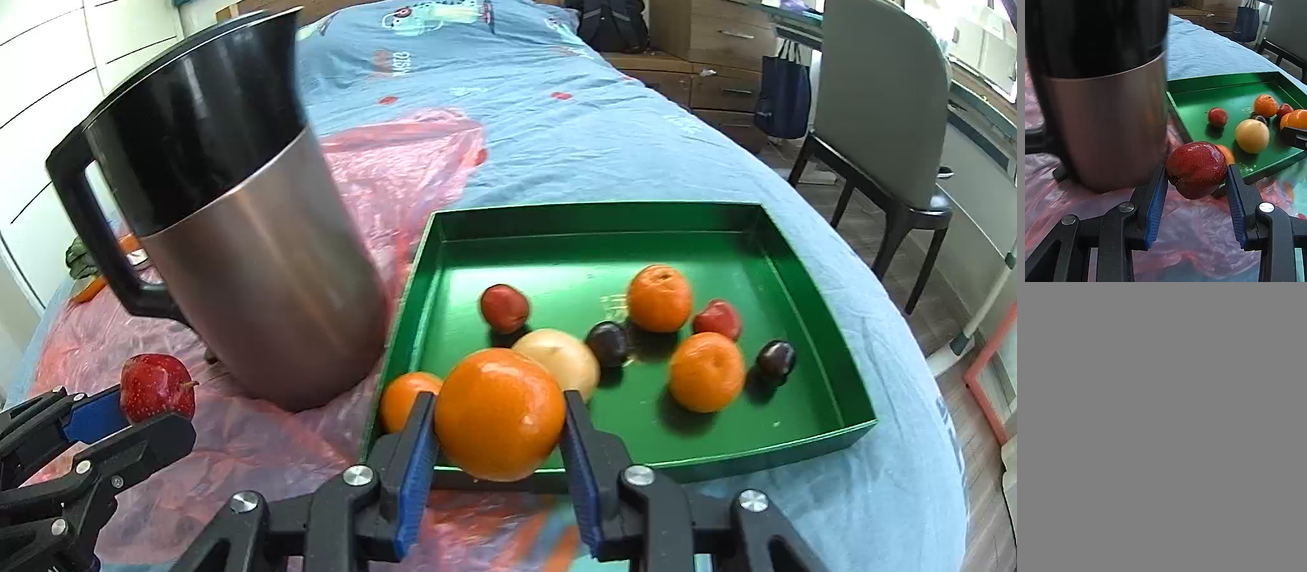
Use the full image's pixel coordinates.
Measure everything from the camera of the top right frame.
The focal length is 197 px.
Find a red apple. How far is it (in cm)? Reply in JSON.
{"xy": [1196, 174], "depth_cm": 10.1}
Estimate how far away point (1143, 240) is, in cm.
6.2
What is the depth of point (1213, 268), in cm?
15.4
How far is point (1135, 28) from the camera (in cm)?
11.7
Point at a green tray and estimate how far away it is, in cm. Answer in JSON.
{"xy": [1190, 95], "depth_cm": 37.5}
